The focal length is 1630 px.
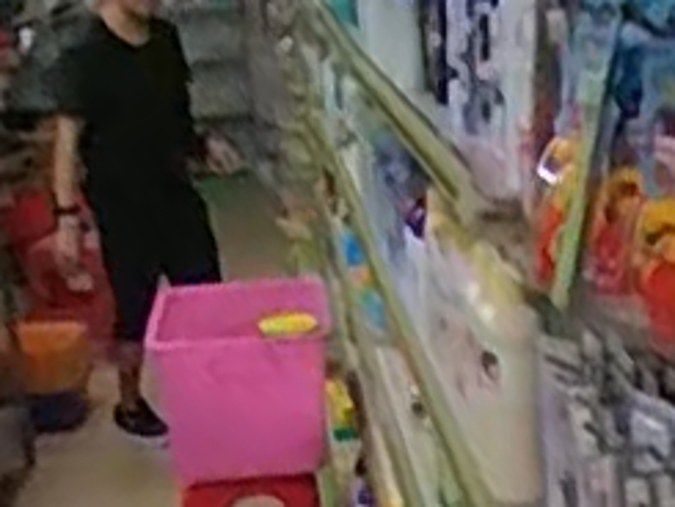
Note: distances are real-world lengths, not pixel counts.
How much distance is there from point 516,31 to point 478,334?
323 mm

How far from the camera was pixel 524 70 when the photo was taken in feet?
4.275

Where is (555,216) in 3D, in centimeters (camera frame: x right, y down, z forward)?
(13.9, -2.5, 104.3)

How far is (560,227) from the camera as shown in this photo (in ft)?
3.379

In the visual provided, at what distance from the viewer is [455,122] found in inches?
66.94

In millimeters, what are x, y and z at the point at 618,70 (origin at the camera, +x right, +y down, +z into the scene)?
(170, -112, 983)

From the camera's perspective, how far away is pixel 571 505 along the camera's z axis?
4.279 feet

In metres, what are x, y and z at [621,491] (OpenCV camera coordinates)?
(0.187, 0.158, 1.065)

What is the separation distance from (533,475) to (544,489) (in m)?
0.024

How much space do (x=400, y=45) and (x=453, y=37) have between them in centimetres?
57.8

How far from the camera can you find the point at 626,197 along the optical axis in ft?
3.249

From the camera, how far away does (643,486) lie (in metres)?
1.054

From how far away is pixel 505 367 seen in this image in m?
1.428

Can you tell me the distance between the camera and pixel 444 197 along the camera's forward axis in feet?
5.894

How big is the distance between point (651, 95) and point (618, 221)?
0.089 metres

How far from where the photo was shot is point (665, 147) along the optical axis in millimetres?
921
